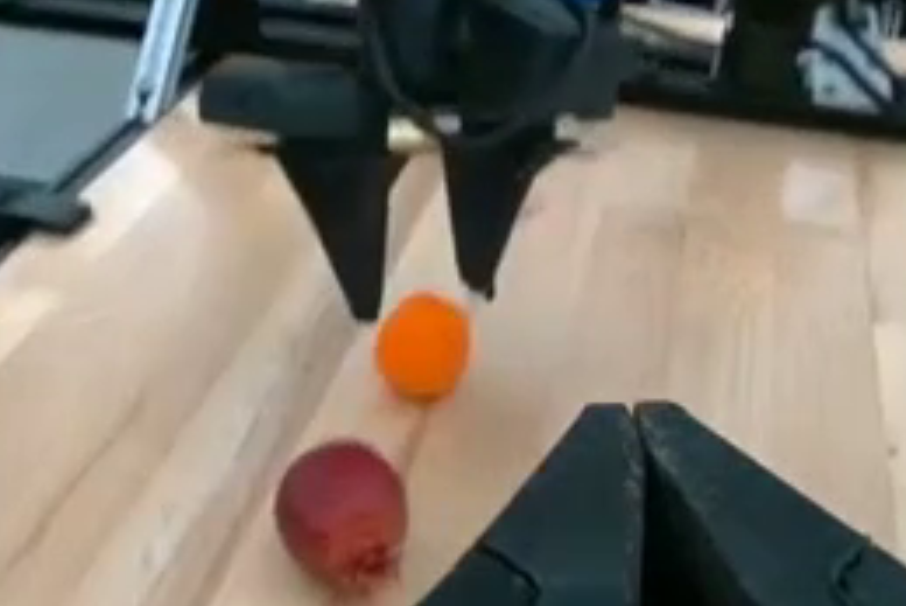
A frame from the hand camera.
Operator: Need depth of the small orange fruit at <421, 352> from the camera. (Unit: cm) Round it. Spell it out.
Robot: forty-six centimetres
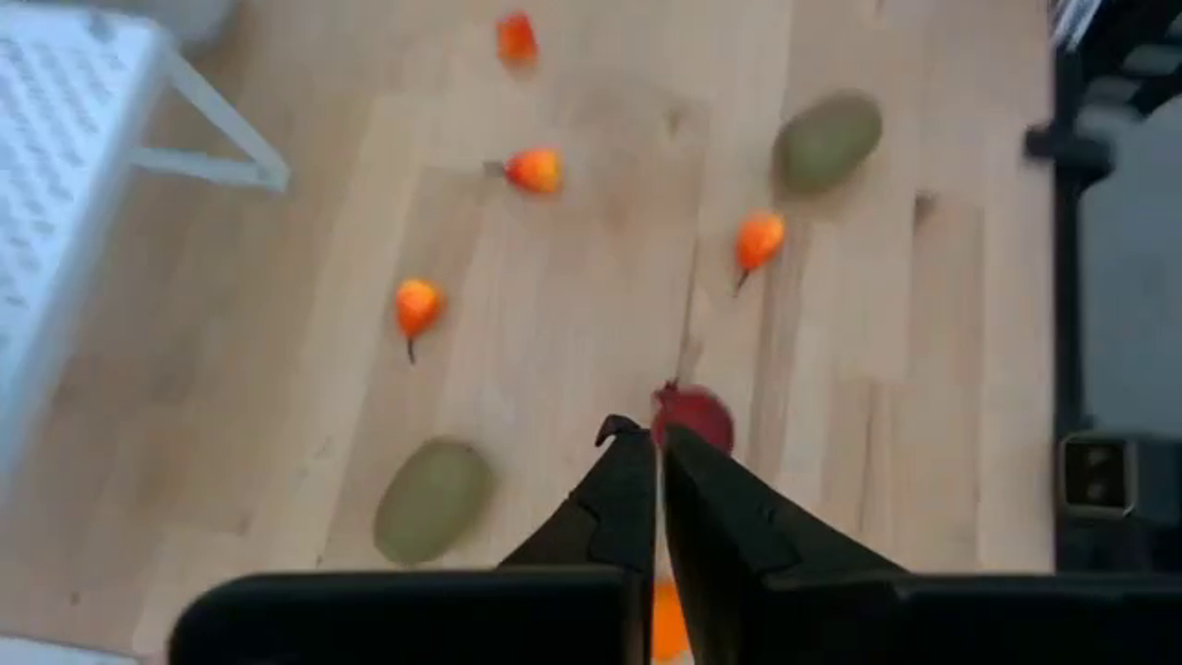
Operator: Need depth of the mango at <436, 495> from the camera. (Unit: cm) Round it. Spell it out.
Robot: thirty-one centimetres
